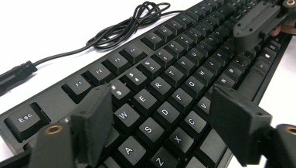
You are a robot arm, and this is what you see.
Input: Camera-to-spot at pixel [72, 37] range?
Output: The camera is 180 millimeters from the spot at pixel [72, 37].
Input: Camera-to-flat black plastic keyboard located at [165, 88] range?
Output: The camera is 136 millimeters from the flat black plastic keyboard located at [165, 88].
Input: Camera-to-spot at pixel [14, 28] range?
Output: The camera is 172 millimeters from the spot at pixel [14, 28].
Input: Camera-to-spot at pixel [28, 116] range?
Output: The camera is 103 millimeters from the spot at pixel [28, 116].
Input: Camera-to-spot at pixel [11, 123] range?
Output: The camera is 100 millimeters from the spot at pixel [11, 123].
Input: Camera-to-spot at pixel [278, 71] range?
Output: The camera is 205 millimeters from the spot at pixel [278, 71].
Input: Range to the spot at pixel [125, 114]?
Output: Depth: 117 millimeters.
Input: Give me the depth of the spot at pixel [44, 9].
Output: Close to 198 millimeters.
